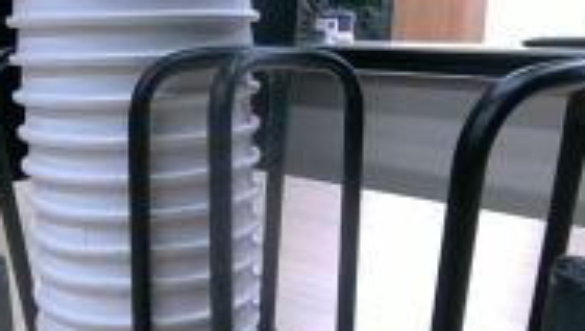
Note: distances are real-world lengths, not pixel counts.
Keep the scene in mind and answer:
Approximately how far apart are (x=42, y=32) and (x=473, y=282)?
27.5 centimetres

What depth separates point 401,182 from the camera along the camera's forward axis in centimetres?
167.4

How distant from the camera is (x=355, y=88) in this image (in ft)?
0.748

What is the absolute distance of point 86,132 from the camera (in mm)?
206

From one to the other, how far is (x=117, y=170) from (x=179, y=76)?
0.035 m

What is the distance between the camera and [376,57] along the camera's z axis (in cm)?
125.9

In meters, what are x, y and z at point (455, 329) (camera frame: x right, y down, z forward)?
(0.033, 0.034, 0.142)

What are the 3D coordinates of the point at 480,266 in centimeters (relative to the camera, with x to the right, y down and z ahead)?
(11.1, 6.2, 41.7)

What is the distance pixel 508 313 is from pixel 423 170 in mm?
1307

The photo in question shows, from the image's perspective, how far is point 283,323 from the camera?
0.320 metres

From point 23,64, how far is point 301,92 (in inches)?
62.47

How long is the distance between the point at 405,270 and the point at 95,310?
9.15 inches

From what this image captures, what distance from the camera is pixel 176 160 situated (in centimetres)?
21.3

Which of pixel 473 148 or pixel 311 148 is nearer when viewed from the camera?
pixel 473 148

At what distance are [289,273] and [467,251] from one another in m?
0.258

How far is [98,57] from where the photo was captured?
201 millimetres

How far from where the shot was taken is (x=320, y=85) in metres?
1.760

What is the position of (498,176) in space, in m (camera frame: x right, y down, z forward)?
(0.445, 0.029, 1.547)

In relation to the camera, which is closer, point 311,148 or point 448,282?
point 448,282

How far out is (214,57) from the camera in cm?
20.7
